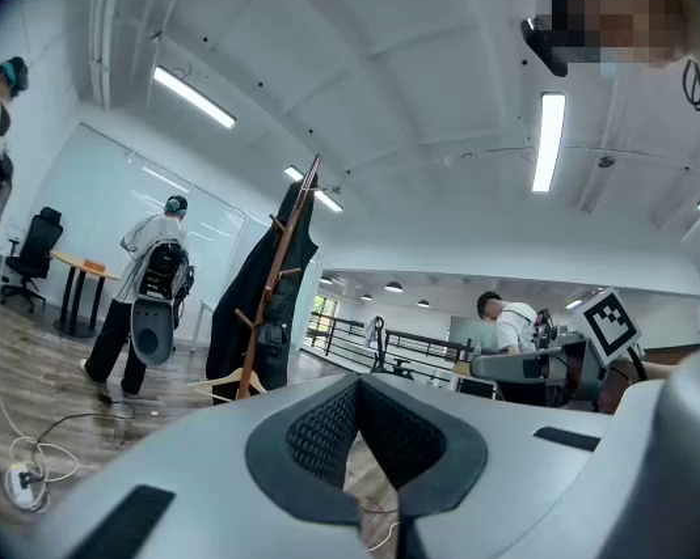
Would the spot at pixel 260,200 be more than 2.2 m from the camera in this shot? Yes or no?
Answer: Yes
Which is closer: the spot at pixel 464,200, the spot at pixel 286,134?
Answer: The spot at pixel 286,134
Work out how far the spot at pixel 233,233 is from the camera's viewpoint. Answer in metres.
Answer: Approximately 3.27 m
Guess how far the spot at pixel 450,180 is from the lens. Answer in metres.
Answer: Approximately 3.09 m
From the camera's viewpoint, is the spot at pixel 320,219 closer in than the spot at pixel 230,178? Yes or no?
Answer: No
Distance from the spot at pixel 233,233 to the spot at pixel 450,180 (metres)?
Answer: Approximately 4.00 m
Say how far the spot at pixel 230,178 is from the spot at pixel 320,219. Answer in metres.
Answer: Approximately 2.18 m
